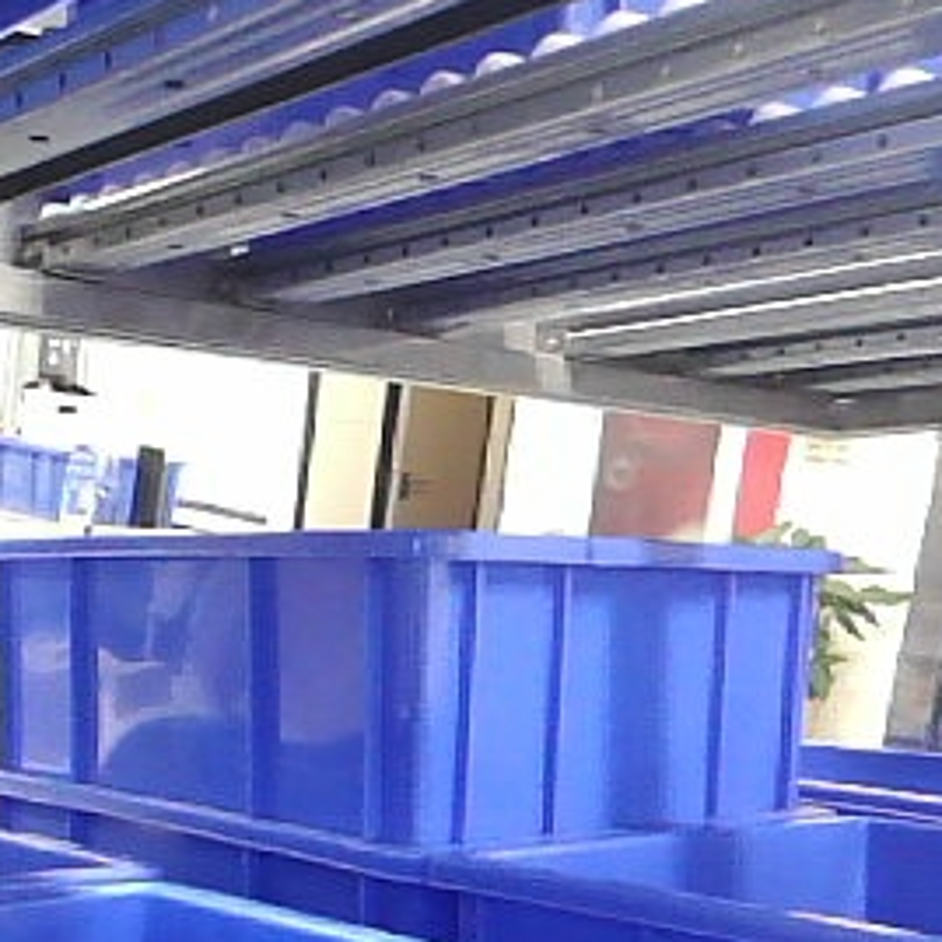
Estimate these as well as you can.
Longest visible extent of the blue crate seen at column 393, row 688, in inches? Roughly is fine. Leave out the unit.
19
